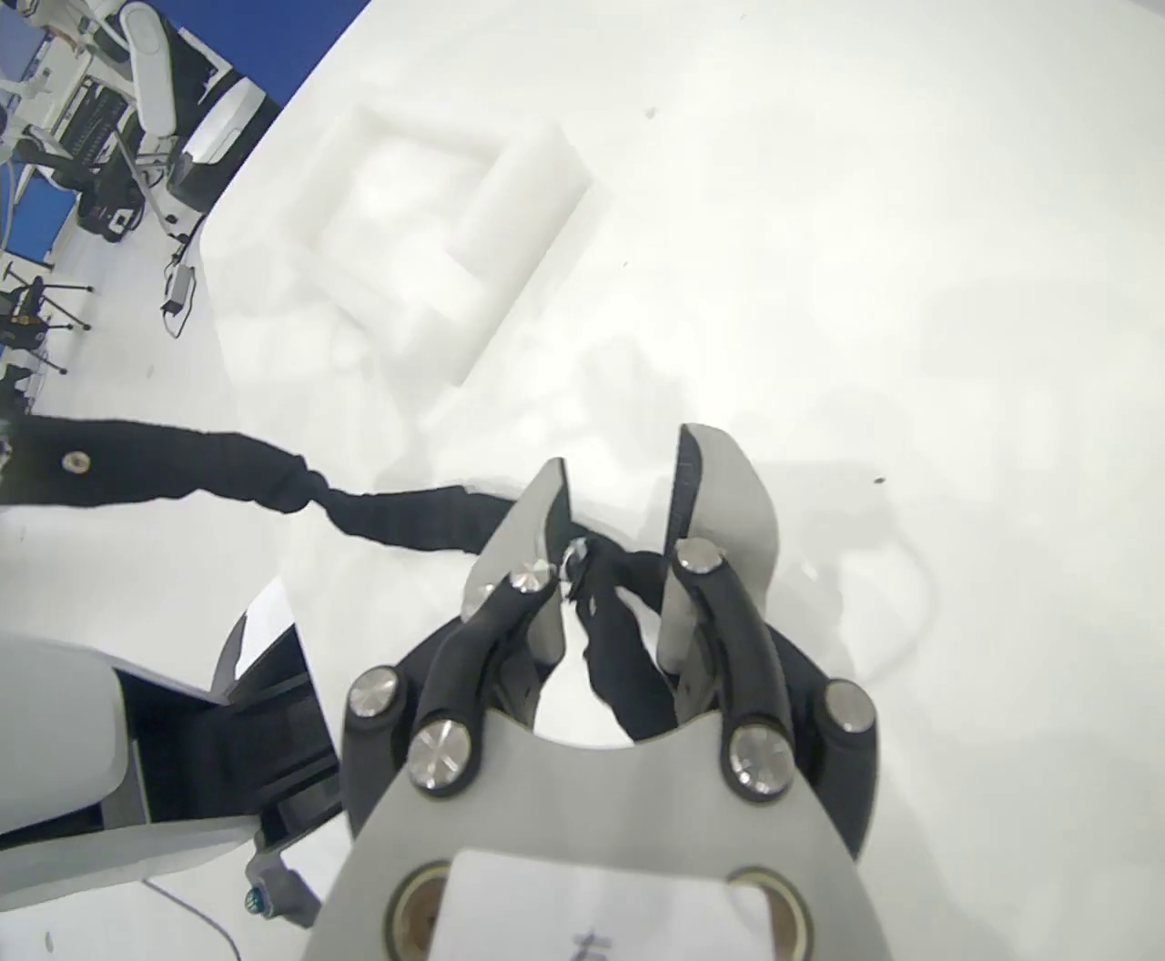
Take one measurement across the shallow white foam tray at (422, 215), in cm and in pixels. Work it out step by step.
True size ≈ 15.1 cm
Opposite edges: (354, 319), (483, 118)
Apparent size = sqrt((483 - 354)^2 + (319 - 118)^2) = 239 px
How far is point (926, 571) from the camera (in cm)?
15.8
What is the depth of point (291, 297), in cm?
40.0
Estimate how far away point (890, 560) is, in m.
0.163
